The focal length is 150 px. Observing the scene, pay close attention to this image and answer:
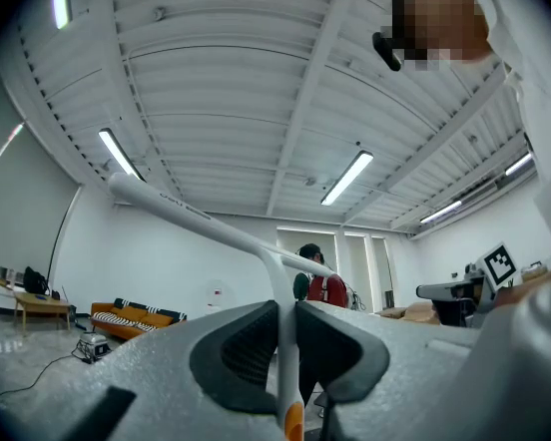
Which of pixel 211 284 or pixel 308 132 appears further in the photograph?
pixel 211 284

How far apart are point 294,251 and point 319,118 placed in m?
2.572

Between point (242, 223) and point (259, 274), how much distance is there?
1.125 metres

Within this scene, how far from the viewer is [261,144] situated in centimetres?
182.6

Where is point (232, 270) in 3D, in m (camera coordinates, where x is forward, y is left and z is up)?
(2.736, 0.834, -0.953)

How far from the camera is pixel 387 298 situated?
3.229 metres

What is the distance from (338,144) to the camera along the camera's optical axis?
1.742 meters

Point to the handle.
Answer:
(283, 370)

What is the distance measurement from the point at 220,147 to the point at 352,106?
1.669m

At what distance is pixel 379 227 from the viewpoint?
3.666 meters

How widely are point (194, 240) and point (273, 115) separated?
2.595 meters

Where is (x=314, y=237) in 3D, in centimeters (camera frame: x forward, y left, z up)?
(352.9, -94.8, -42.0)

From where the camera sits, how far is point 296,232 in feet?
11.412

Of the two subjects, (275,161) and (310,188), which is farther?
(310,188)

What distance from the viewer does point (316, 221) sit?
11.107 feet

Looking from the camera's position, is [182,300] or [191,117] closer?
[191,117]

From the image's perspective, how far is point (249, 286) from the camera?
2667mm

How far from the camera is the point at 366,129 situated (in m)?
1.488
